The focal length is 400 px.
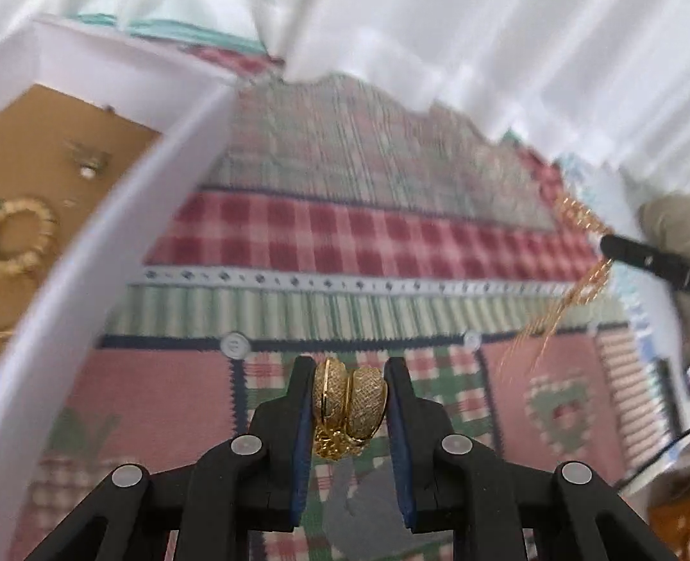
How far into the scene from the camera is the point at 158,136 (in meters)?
0.379

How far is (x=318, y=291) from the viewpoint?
0.366 meters

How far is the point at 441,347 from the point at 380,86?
41.3cm

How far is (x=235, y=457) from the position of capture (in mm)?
74

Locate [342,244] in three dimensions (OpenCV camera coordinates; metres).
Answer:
(-0.002, -0.037, 0.402)

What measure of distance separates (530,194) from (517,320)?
265mm

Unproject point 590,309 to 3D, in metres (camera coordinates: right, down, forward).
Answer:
(0.372, 0.046, 0.517)

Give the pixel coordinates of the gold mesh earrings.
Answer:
[349, 400]

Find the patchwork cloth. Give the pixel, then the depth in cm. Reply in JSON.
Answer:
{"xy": [351, 229], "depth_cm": 41.7}

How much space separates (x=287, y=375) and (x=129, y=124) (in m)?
0.323

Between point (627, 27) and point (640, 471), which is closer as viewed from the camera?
point (640, 471)

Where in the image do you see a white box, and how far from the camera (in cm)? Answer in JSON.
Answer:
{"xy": [95, 255], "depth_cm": 21.1}

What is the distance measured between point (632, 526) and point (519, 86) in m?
0.648

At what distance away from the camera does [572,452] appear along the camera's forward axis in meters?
0.377

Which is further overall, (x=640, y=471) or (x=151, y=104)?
(x=640, y=471)

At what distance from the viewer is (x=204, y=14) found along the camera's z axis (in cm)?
47.9

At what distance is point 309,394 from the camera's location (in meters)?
0.106

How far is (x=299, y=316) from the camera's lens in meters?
0.347

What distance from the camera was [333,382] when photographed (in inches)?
4.35

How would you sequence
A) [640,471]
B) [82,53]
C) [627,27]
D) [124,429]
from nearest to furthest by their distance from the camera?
[124,429] < [82,53] < [640,471] < [627,27]
